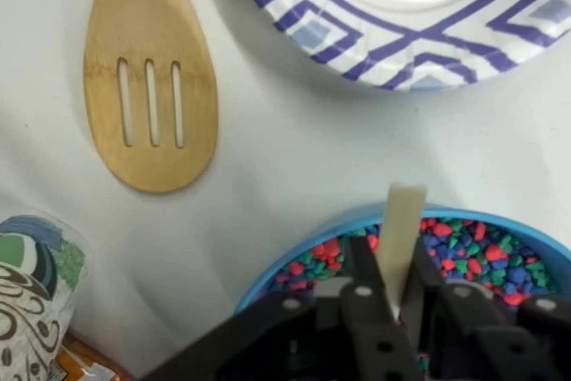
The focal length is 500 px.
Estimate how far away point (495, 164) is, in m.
0.248
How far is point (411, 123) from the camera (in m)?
0.239
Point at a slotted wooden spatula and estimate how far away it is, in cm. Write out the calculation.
Location: (151, 39)
Edge pixels: (83, 84), (216, 84)
Size in pixels = 216 - 83 = 133 px
Physical size: about 5.9 cm
Distance = focal length * physical size / size in pixels = 500 * 5.9 / 133 = 22.2 cm
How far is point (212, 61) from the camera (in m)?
0.225
